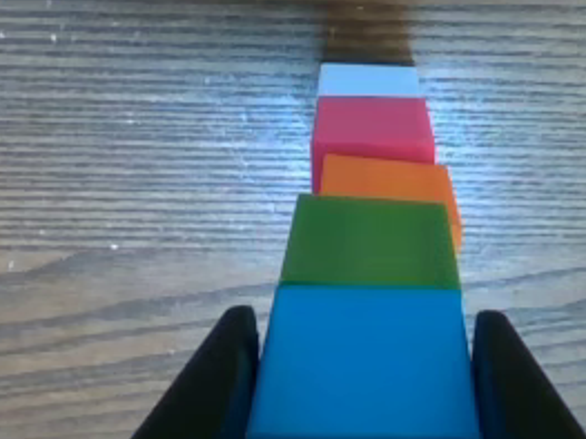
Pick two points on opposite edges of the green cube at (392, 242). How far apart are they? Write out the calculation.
Real size ≈ 2.3 cm
Opposite edges: (291, 239), (452, 244)
Size in pixels = √((452 - 291)² + (244 - 239)²) = 161 px
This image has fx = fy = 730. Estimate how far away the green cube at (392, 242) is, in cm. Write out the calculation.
Depth = focal length × real size / size in pixels = 730 × 2.3 / 161 = 10.4 cm
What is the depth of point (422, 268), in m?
0.101
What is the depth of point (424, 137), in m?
0.159
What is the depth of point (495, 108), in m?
0.203
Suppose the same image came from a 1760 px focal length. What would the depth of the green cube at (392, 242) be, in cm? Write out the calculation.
Depth = focal length × real size / size in pixels = 1760 × 2.3 / 161 = 25.1 cm
